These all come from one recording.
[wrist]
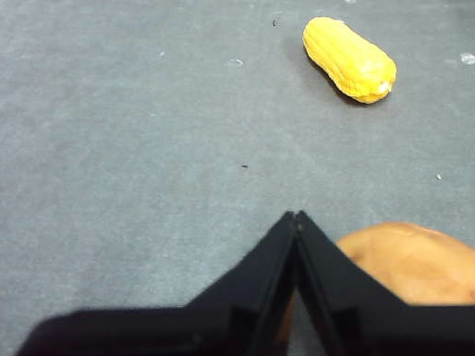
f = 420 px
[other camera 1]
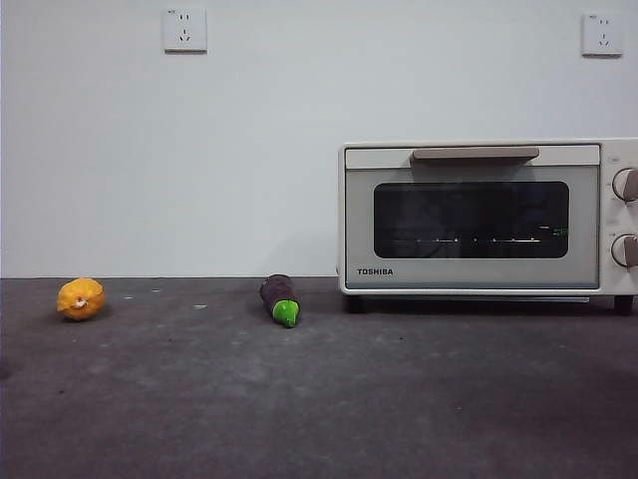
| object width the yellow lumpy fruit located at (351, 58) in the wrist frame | 5cm |
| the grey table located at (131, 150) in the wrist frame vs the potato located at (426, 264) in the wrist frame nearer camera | The potato |
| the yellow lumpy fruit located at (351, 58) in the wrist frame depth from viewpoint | 34cm |
